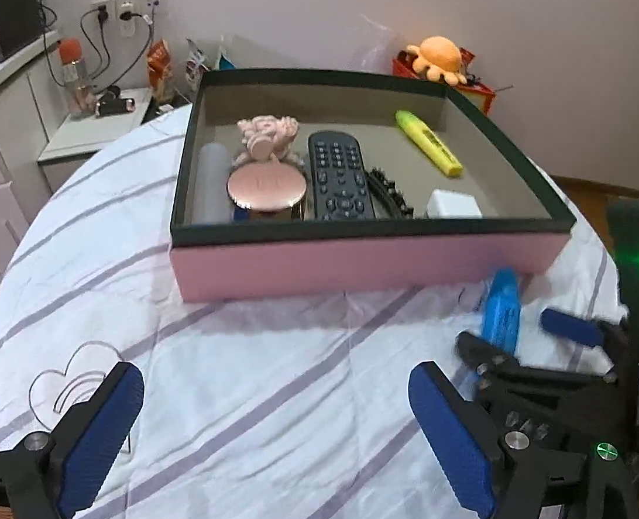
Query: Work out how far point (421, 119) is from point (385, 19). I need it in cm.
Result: 91.5 cm
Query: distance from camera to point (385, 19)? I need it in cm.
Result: 101.9 cm
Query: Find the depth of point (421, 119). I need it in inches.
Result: 15.3 in
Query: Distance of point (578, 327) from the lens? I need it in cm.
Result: 19.2 cm
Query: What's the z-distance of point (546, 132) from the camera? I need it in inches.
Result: 59.9 in
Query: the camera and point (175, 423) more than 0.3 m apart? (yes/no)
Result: No
